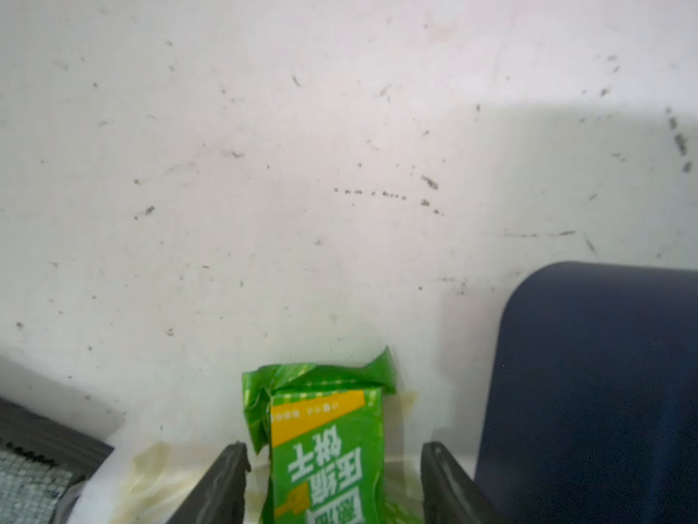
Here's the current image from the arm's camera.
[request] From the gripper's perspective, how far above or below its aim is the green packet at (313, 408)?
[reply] I'd say 1.8 cm up.
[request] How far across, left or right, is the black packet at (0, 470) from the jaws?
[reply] Something like 9.1 cm left.
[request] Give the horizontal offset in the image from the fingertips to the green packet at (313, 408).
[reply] Roughly 0.6 cm left for the green packet at (313, 408).
